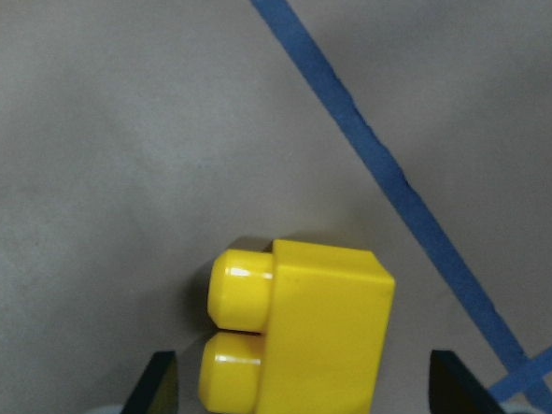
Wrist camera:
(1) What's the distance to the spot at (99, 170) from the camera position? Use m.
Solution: 0.157
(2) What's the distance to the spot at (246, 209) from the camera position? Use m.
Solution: 0.162
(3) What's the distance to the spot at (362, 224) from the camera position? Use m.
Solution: 0.165
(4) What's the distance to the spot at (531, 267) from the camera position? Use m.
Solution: 0.171
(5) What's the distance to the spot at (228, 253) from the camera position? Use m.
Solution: 0.145
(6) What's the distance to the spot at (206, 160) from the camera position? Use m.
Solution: 0.158
